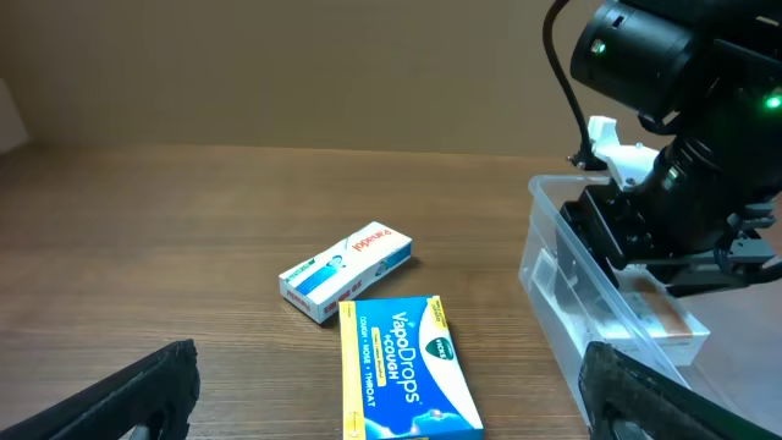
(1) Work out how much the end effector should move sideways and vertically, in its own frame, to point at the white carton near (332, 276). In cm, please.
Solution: 4.8cm left, 11.3cm down.
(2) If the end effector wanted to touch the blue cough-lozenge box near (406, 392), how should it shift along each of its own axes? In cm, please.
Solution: 1.0cm right, 12.8cm down, 10.0cm forward.
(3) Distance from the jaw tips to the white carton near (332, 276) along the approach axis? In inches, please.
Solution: 8.0in.
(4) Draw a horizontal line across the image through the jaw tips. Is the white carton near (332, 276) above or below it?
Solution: Above.
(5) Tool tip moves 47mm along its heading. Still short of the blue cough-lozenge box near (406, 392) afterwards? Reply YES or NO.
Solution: YES.
